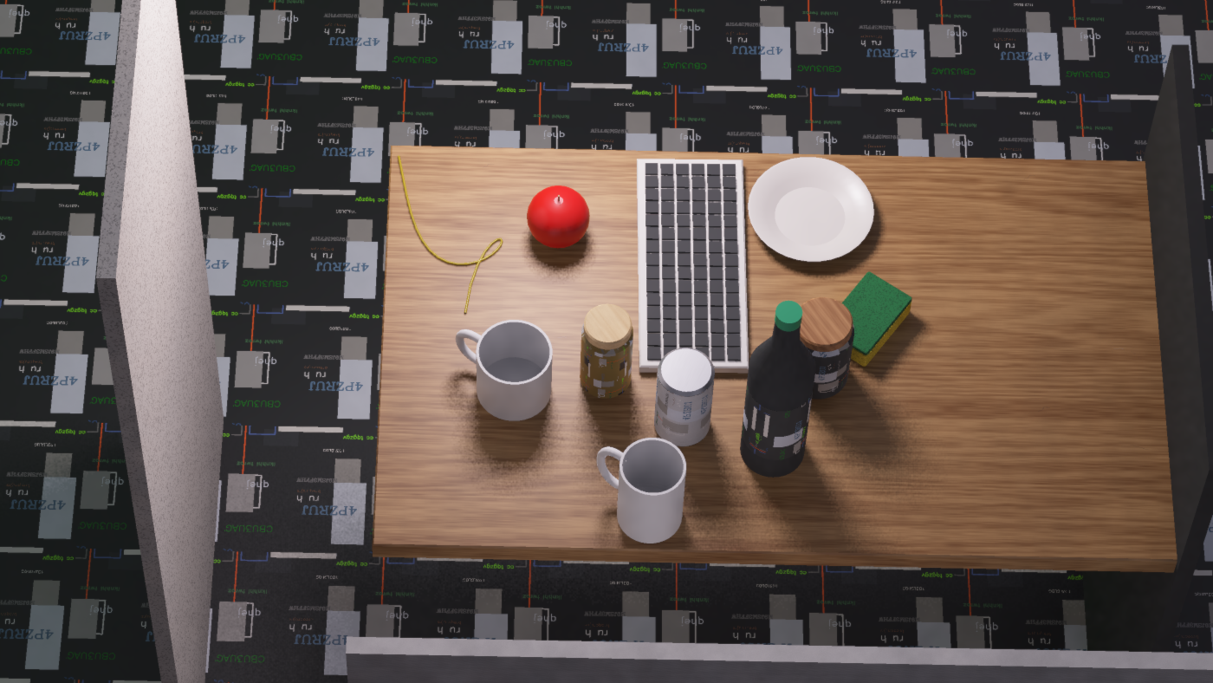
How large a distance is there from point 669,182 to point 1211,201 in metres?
1.170

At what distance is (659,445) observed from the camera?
172.23 inches

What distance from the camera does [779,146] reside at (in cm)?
556.0

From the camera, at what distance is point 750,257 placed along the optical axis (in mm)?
4636

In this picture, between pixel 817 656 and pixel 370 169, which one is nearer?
pixel 817 656

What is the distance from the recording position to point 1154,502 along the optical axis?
14.663ft

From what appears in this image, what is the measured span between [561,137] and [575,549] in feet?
4.136

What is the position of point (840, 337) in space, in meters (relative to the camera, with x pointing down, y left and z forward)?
(-0.005, -0.272, 4.437)

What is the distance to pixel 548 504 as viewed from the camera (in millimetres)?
4447

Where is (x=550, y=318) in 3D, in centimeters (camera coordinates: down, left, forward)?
(-2.8, 6.7, 458.3)

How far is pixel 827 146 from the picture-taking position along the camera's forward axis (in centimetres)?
556.2

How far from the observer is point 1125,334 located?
4.591 meters

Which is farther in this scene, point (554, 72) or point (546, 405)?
point (554, 72)

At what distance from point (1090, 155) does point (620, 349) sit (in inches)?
53.15

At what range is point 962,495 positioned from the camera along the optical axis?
14.658 feet

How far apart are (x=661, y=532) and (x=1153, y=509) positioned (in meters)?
0.579

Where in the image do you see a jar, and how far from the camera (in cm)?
(827, 343), 443.2 cm

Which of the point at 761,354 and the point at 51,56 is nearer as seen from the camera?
the point at 761,354
